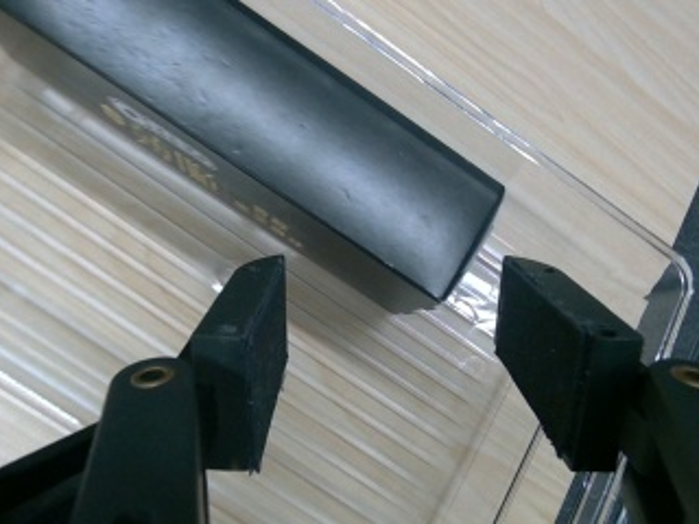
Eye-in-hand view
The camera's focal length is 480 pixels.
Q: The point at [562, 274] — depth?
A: 9.4 cm
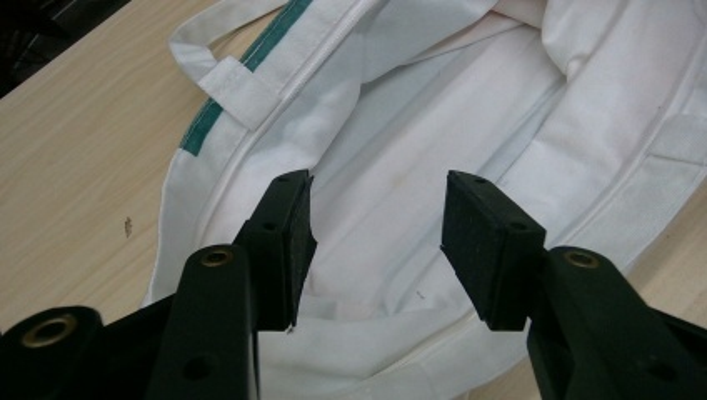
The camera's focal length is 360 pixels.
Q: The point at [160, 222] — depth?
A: 15.4 cm
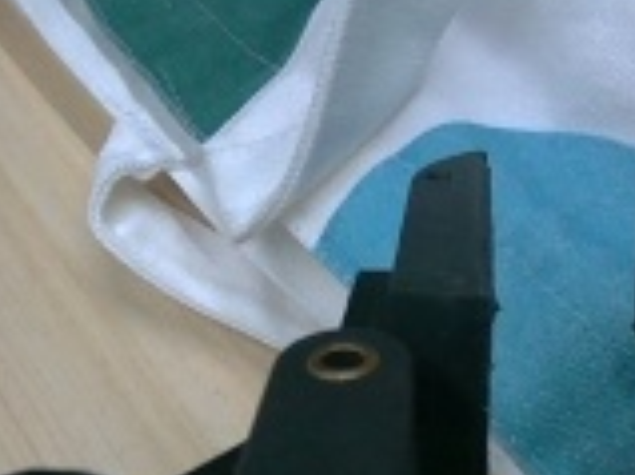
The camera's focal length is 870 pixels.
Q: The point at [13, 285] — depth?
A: 22.3 cm
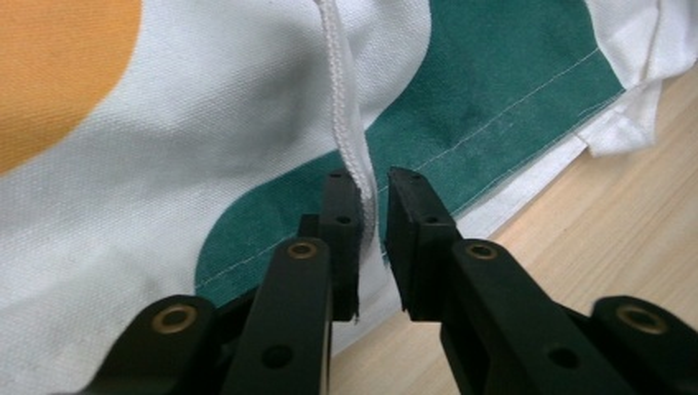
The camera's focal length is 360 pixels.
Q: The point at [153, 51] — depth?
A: 11.4 cm
